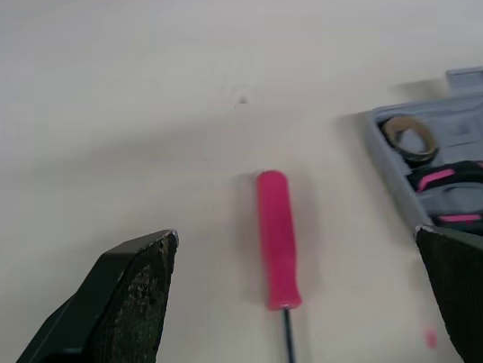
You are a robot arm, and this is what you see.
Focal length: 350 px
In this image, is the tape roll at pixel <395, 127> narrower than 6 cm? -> Yes.
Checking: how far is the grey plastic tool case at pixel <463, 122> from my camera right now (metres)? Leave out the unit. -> 0.269
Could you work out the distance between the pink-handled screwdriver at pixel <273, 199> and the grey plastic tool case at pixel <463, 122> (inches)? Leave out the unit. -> 6.6
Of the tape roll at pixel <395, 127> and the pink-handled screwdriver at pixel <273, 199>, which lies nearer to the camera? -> pink-handled screwdriver
